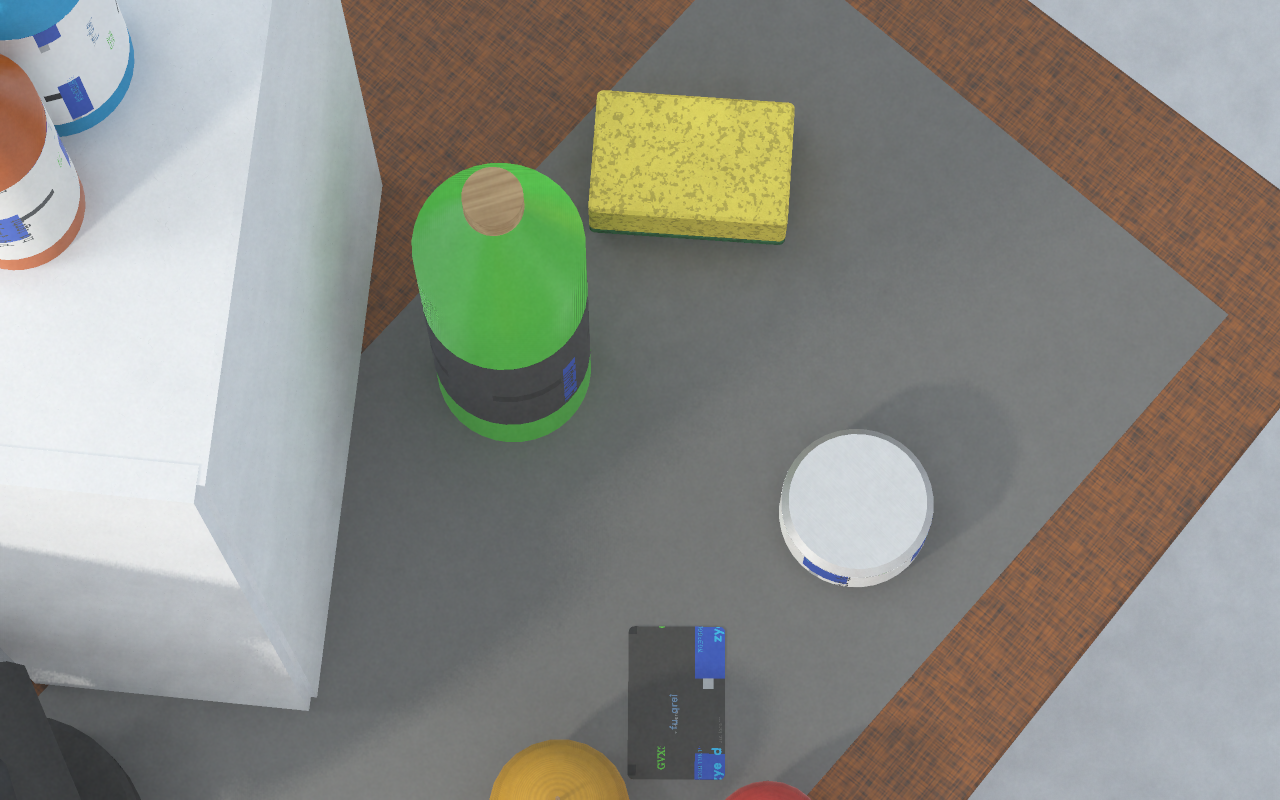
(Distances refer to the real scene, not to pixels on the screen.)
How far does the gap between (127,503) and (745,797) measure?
1.724ft

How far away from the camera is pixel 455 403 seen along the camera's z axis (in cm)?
188.1

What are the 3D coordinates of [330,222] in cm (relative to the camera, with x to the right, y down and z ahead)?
(-15.8, -9.1, 172.1)

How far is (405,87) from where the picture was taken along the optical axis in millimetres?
1969

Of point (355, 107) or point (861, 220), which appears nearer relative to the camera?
point (355, 107)

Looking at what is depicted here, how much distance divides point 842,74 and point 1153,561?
1.107 feet

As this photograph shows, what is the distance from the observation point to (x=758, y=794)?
71.28 inches

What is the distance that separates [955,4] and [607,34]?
206 mm

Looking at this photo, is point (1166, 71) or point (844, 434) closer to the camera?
point (844, 434)

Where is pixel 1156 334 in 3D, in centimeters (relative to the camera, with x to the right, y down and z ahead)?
(29.6, -3.8, 193.0)

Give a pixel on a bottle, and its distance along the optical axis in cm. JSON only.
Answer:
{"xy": [505, 299], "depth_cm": 167.3}

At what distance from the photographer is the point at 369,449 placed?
1912mm

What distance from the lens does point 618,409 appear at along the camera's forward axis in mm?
1918

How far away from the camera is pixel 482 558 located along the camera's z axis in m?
1.90

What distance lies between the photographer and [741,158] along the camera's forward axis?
1914mm

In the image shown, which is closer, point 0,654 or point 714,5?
point 0,654

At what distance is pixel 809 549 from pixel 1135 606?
0.73 metres

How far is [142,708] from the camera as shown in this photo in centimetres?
187.4

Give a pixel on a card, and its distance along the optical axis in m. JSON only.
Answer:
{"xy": [676, 703], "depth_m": 1.874}
